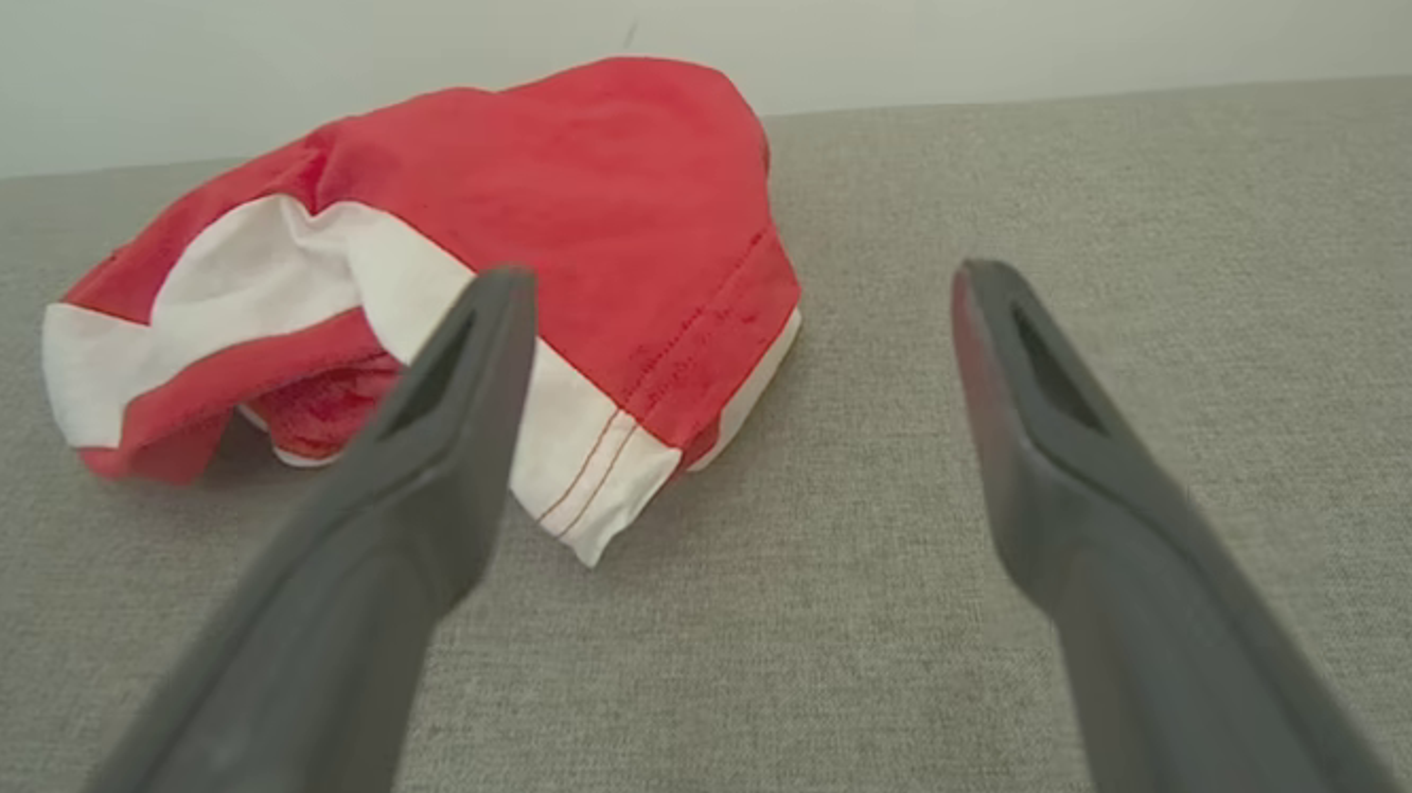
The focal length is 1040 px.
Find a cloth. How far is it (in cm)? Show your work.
Position in the image: (586, 174)
Edges: (55, 417), (794, 273)
Span in the image = √((794 - 55)² + (417 - 273)²) = 753 px
True span ≈ 19.3 cm
Depth = focal length · true span / span in the image = 1040 · 19.3 / 753 = 26.7 cm
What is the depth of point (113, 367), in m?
0.262
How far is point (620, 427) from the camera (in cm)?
22.6
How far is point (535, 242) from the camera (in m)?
0.245
